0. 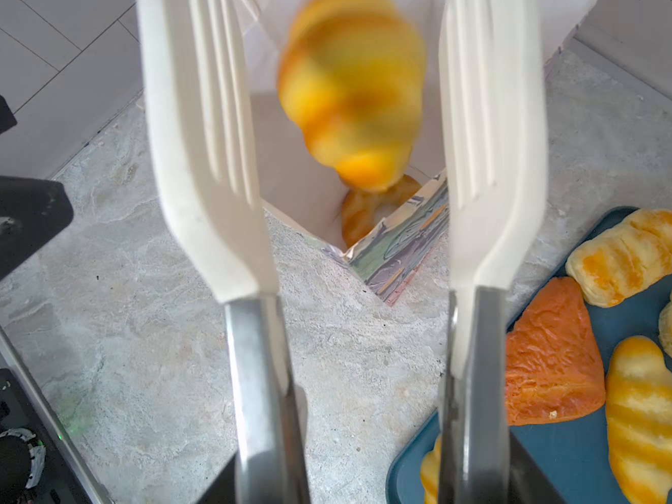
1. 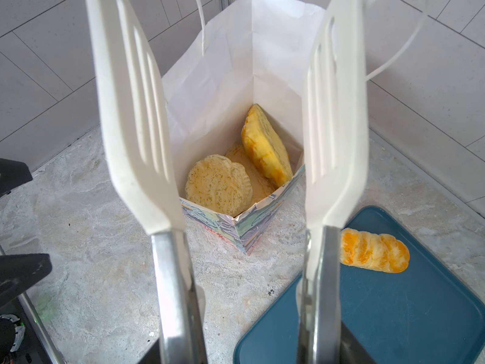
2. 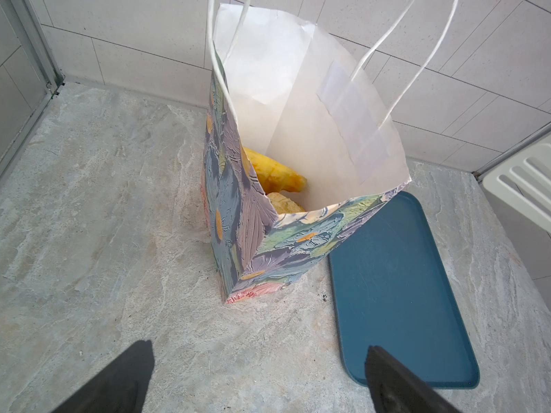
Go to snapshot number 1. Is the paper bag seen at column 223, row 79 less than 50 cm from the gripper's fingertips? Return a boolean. true
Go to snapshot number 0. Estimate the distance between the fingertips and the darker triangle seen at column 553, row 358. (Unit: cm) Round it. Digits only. 27
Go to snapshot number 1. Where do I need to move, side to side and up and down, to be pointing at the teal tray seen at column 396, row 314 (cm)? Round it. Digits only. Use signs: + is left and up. [-25, -24]
